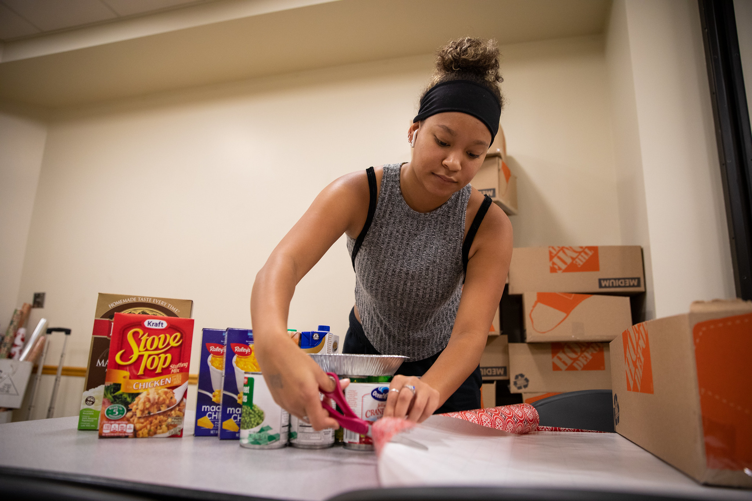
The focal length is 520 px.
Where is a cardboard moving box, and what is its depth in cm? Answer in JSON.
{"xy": [577, 269], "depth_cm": 201.9}
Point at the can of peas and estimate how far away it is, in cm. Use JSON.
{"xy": [261, 416], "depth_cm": 80.2}
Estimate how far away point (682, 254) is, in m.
1.807
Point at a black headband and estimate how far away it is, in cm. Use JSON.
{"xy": [462, 103], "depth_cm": 103.3}
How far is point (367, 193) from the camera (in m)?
1.149
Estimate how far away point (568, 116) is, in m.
2.570
